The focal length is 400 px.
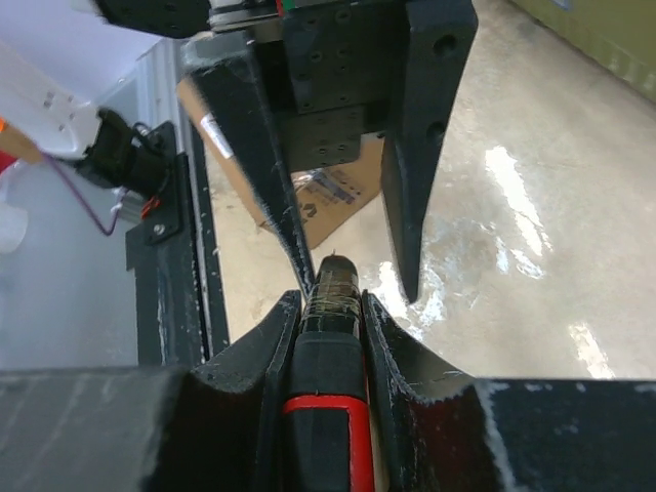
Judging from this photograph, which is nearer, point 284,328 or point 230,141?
point 284,328

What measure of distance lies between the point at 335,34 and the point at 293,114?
4.3 cm

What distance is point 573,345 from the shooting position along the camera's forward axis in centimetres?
30.9

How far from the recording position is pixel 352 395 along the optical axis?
88 mm

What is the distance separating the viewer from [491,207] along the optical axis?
36.5 centimetres

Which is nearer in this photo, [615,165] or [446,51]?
[446,51]

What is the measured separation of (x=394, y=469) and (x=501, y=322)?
29.9cm

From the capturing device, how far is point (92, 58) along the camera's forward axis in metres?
0.712

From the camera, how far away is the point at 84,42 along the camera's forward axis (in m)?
0.684

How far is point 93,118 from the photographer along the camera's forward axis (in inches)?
18.47

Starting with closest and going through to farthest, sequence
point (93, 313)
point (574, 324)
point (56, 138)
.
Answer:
1. point (574, 324)
2. point (56, 138)
3. point (93, 313)

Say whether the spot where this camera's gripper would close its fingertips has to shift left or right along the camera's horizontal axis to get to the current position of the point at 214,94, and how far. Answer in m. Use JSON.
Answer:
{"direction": "left", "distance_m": 0.037}

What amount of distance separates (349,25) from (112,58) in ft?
2.531

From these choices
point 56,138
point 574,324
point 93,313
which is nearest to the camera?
point 574,324

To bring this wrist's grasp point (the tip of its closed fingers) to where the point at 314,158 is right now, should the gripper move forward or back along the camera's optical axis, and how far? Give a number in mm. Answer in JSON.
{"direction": "forward", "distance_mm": 52}

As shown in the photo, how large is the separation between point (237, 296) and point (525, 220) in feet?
1.064

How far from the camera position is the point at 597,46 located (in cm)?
31.2

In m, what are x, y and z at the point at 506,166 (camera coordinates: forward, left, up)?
(0.368, -0.156, 0.079)

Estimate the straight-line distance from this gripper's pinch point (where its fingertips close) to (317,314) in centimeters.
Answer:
3.5

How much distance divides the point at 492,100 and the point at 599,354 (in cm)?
24.6

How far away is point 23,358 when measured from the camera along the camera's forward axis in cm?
66.9

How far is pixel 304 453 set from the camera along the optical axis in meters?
0.078

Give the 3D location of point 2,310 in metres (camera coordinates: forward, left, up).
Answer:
(0.742, 0.622, -0.108)

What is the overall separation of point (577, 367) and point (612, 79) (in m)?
0.246

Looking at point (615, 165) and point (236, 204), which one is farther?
point (236, 204)

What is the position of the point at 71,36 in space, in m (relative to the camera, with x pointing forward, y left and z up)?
(0.668, 0.445, 0.362)

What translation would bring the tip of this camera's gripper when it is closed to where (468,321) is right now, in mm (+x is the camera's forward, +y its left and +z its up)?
(201, -117, -42)
